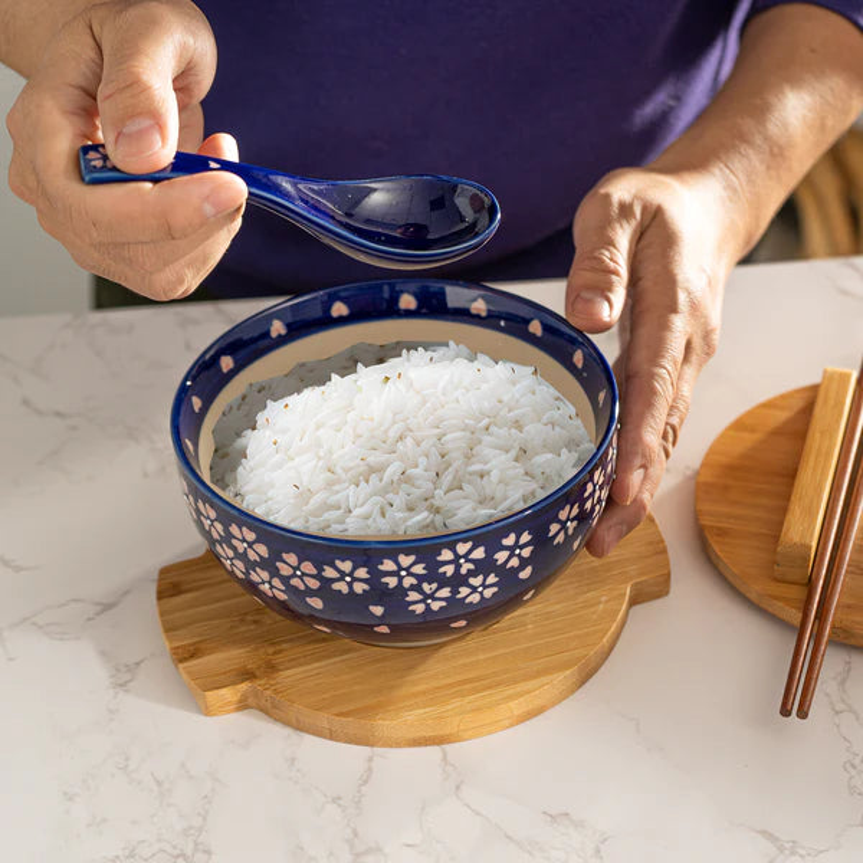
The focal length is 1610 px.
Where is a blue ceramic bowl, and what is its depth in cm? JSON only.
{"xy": [400, 564], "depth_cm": 54.6}
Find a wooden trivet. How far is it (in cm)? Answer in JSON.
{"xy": [403, 678], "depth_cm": 59.9}
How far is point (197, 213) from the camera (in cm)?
57.1
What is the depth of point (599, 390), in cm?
60.9
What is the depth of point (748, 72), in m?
0.81
